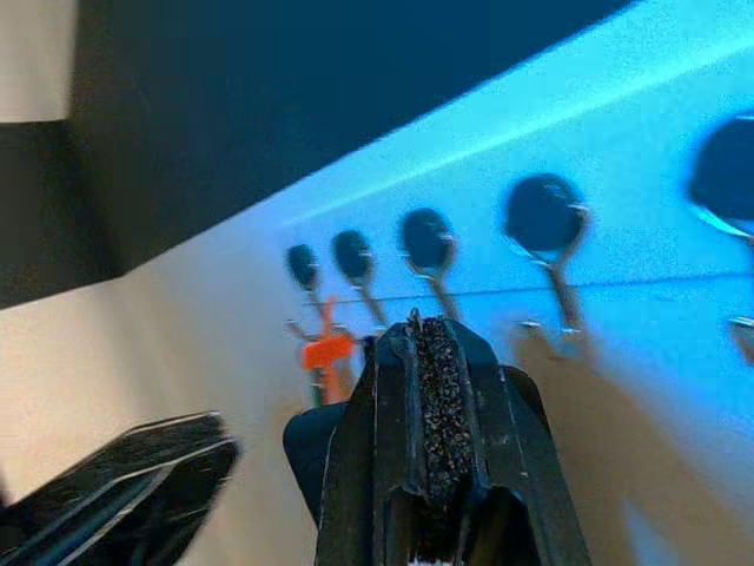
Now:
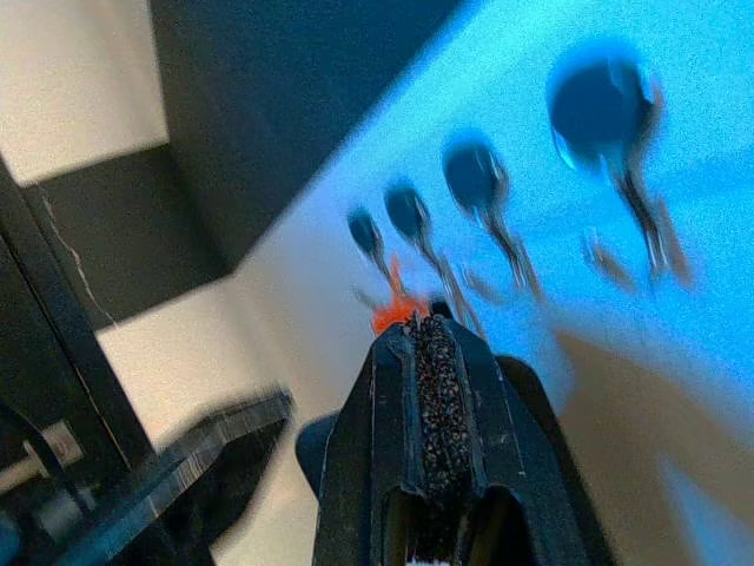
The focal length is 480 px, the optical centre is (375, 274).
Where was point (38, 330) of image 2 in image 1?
out of view
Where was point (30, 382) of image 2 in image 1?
out of view
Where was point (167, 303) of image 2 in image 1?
[43, 303]
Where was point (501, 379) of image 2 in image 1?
on the gripper
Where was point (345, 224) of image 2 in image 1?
[281, 255]
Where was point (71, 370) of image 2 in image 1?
out of view
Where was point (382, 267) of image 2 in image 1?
[315, 301]
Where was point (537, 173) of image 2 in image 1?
[482, 249]
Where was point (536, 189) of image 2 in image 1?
[479, 261]
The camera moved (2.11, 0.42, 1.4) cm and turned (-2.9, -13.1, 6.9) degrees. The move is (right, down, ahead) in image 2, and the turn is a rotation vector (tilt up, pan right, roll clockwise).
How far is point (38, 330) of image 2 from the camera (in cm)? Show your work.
Match in image 1: out of view, so can't triangulate
Depth by eye ≈ 52.4 cm
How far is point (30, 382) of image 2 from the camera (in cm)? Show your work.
Match in image 1: out of view, so can't triangulate
Depth by eye ≈ 51.5 cm
